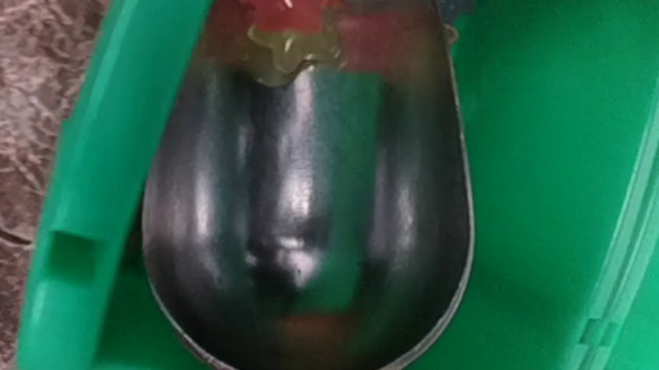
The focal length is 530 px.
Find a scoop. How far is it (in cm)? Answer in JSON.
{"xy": [306, 202], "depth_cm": 10.2}
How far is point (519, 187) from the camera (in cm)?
13.4
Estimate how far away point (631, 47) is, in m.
0.113
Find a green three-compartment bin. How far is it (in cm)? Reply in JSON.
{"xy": [634, 112], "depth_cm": 10.9}
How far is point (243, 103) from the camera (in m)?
0.102
